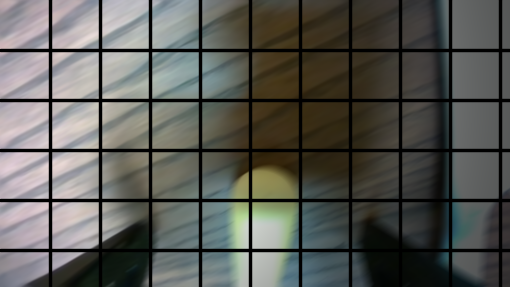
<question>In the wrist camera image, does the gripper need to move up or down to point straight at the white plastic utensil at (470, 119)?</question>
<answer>Up.</answer>
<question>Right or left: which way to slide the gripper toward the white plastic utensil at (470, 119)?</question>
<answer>Right.</answer>
